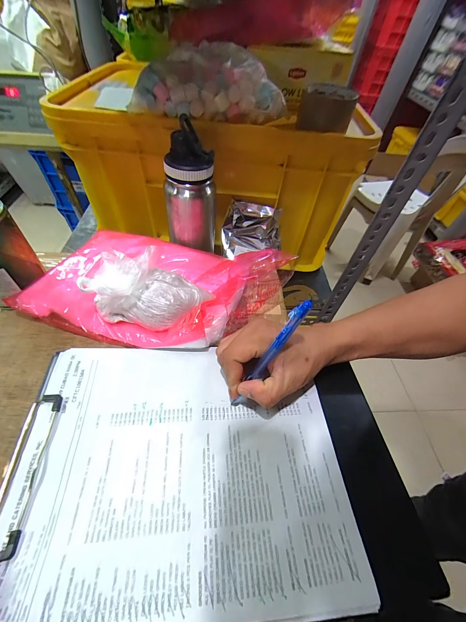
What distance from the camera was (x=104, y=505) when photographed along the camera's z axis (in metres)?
0.202

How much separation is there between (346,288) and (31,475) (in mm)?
507

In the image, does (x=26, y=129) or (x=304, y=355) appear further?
(x=26, y=129)

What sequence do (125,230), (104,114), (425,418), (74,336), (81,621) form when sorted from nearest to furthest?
(81,621), (74,336), (104,114), (125,230), (425,418)

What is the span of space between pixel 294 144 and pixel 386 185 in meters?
1.509

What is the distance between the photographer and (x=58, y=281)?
0.318 m

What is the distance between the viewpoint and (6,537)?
187 millimetres

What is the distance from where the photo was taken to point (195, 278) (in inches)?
14.41

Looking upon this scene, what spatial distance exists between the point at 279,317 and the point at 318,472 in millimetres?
186

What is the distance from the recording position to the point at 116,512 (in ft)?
0.654

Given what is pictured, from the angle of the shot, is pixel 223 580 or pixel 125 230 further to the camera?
pixel 125 230

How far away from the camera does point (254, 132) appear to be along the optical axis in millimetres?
362

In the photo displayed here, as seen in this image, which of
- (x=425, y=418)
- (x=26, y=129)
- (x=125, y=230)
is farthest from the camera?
(x=425, y=418)

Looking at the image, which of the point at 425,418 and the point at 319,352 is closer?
the point at 319,352

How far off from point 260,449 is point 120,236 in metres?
0.365

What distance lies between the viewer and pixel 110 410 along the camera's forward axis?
250 millimetres

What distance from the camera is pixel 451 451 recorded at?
1.101m

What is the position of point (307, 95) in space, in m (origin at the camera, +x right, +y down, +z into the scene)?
(0.109, -0.314, 0.372)

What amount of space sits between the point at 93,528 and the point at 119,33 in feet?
2.896

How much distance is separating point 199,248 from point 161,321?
0.174m

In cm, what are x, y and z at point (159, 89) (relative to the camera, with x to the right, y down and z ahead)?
(-10.0, -29.9, 34.5)

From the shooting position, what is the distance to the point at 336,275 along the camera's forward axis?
1739 mm

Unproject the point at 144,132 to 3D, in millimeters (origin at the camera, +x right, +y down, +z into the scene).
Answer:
(-130, -262, 374)
